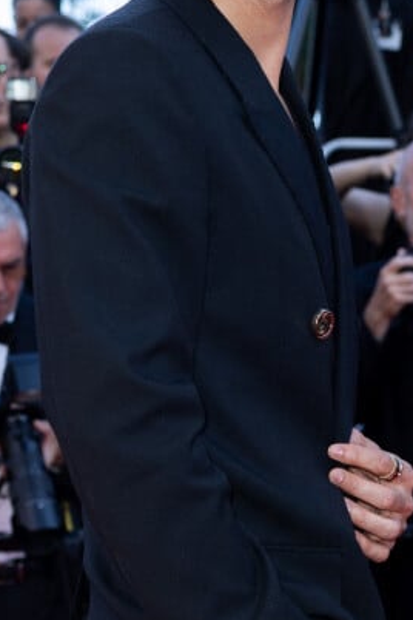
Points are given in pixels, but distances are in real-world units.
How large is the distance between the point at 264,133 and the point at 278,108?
0.18 ft

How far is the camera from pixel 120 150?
5.81ft

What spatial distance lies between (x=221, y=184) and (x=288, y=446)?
27cm

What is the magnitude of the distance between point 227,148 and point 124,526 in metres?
0.39

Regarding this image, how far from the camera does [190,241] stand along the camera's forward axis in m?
1.79

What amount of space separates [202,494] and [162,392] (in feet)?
0.33

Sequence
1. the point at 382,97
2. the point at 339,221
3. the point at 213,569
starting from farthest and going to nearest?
the point at 382,97 → the point at 339,221 → the point at 213,569

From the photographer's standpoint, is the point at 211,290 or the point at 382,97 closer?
the point at 211,290

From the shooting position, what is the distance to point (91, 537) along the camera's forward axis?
1956 mm

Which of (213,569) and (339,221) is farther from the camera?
(339,221)

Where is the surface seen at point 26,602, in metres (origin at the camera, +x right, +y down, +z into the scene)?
(-0.42, 0.68, 4.42)

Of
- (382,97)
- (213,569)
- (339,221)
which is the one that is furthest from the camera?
(382,97)

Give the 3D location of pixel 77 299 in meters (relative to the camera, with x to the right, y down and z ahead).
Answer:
(-0.12, -0.01, 1.74)

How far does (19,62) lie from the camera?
5.70 meters

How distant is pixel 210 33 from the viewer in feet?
6.32

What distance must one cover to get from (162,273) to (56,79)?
24 centimetres

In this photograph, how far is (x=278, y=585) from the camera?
1.76 m

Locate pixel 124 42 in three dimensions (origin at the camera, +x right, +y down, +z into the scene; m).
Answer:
(-0.08, -0.26, 1.83)

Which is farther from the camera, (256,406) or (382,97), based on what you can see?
(382,97)

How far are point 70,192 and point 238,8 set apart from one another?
0.34 meters

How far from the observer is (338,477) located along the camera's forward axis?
1.94 m

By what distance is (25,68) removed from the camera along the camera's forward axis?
5.72 metres

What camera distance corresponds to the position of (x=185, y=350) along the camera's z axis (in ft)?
5.78
